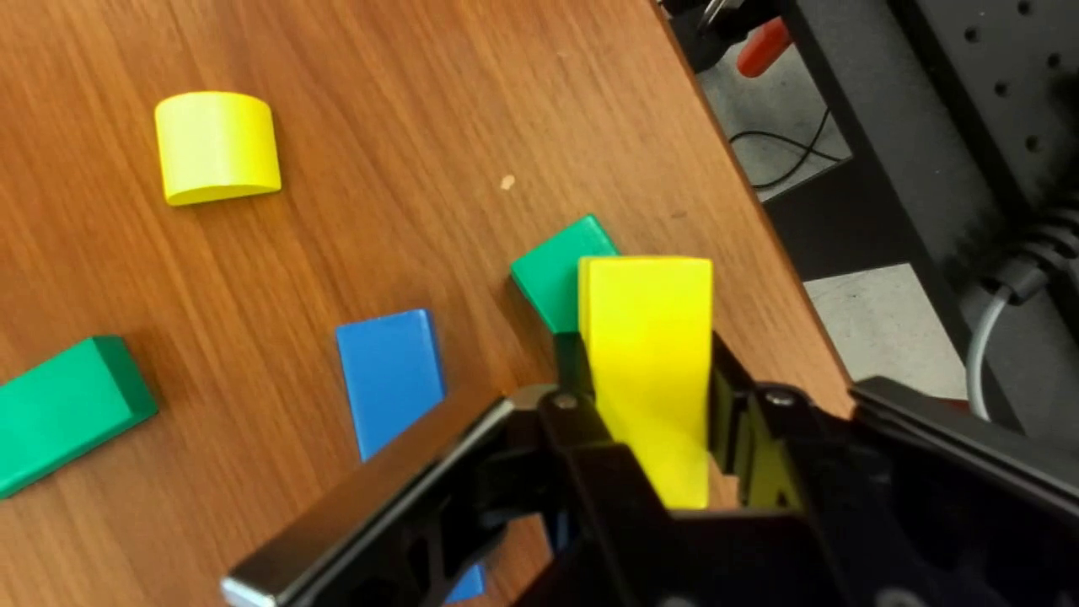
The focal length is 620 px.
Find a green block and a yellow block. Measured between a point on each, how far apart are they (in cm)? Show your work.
Green block: pixel (80, 399), depth ≈ 18.5 cm
Yellow block: pixel (215, 125), depth ≈ 19.3 cm
Offset in the image plane ≈ 9.2 cm
Depth offset = 19.3 − 18.5 = 0.8 cm
Total distance = √(offset in the image plane² + depth offset²) = √(9.2² + 0.8²) = 9.2 cm
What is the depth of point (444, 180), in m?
0.213
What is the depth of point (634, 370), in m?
0.152
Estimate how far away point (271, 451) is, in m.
0.205
